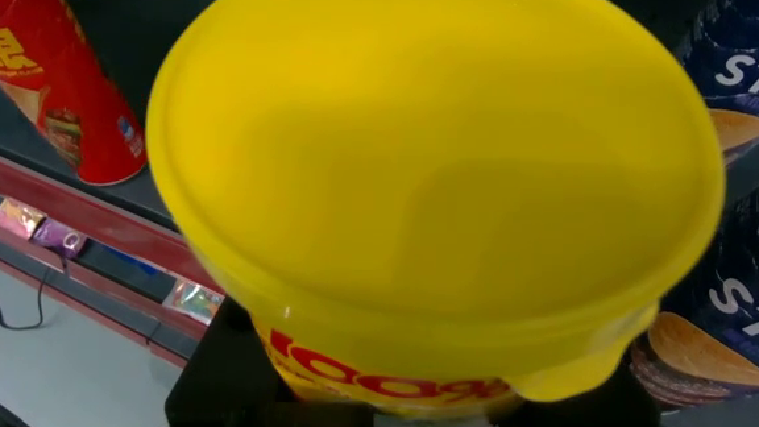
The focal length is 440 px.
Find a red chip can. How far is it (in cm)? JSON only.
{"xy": [23, 40], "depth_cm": 25.4}
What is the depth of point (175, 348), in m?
1.15
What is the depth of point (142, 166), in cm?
37.3
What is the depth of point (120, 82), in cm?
44.8
